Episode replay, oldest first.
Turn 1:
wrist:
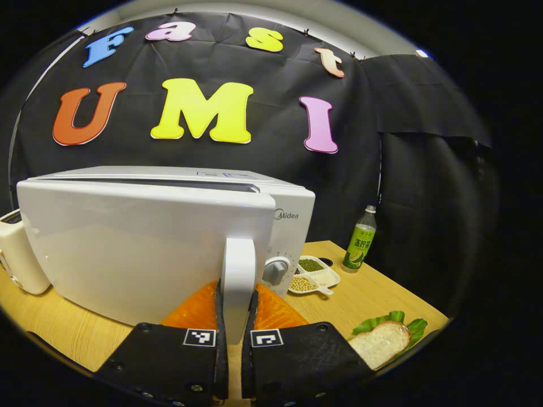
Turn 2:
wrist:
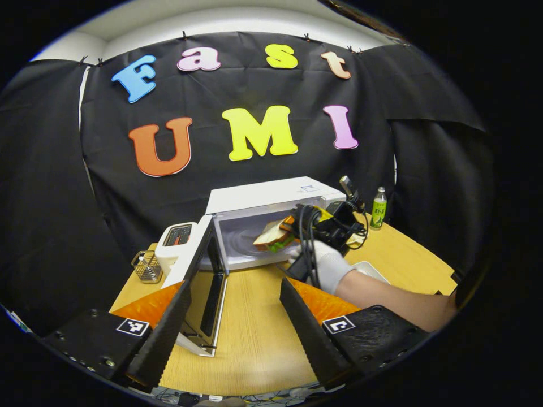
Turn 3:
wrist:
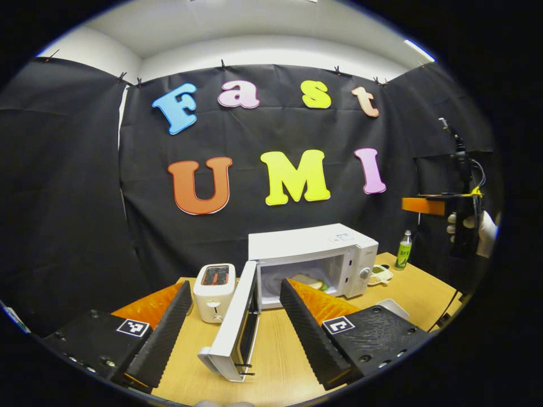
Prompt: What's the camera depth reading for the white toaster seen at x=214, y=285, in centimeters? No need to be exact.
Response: roughly 43 cm

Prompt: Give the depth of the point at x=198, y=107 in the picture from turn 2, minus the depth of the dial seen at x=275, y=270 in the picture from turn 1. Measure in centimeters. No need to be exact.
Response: 48 cm

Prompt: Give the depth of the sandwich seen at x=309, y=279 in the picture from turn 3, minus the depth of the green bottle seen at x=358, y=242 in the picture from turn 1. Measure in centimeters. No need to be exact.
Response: 15 cm

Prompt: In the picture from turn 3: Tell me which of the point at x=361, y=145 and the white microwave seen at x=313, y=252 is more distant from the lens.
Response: the point at x=361, y=145

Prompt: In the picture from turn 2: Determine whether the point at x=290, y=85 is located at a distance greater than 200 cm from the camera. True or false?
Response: false

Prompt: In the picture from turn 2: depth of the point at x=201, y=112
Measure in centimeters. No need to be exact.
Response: roughly 70 cm

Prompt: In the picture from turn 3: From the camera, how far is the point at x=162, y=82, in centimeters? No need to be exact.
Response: roughly 70 cm

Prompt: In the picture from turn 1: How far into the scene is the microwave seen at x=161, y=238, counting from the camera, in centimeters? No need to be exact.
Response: roughly 10 cm

